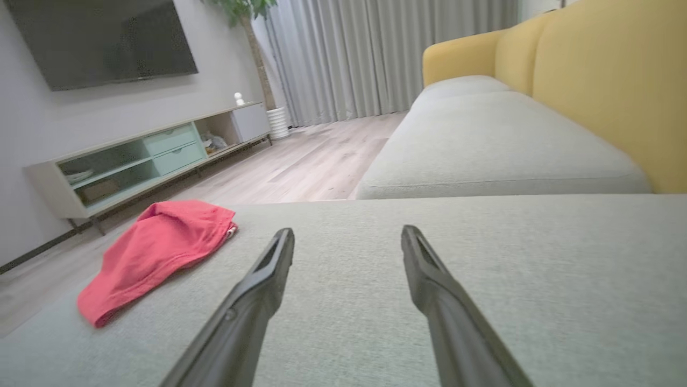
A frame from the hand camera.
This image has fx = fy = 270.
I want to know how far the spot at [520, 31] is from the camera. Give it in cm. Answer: 152cm
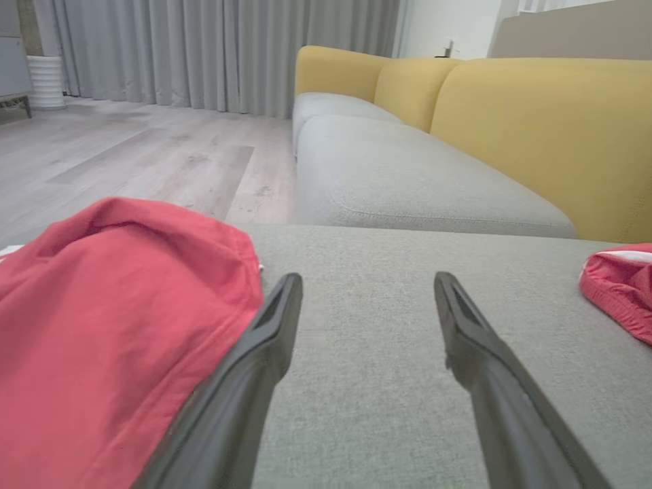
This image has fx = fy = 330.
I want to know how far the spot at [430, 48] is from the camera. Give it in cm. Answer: 238cm
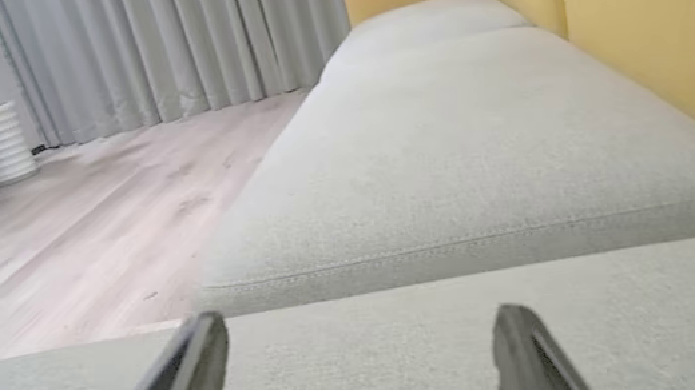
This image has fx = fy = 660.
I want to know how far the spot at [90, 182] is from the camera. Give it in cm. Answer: 289cm
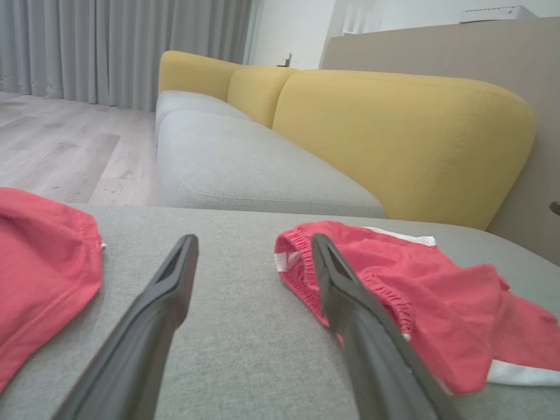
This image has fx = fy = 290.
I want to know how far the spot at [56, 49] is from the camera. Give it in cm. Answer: 272cm
